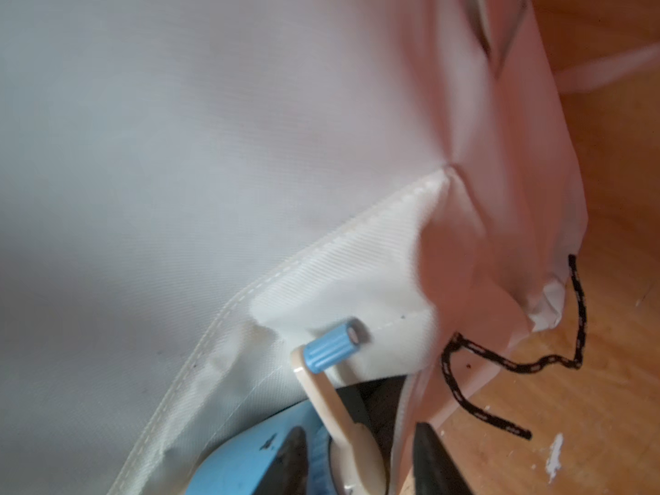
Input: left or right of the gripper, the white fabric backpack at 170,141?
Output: left
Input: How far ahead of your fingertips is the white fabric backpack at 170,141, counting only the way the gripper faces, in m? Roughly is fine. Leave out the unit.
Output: 0.01
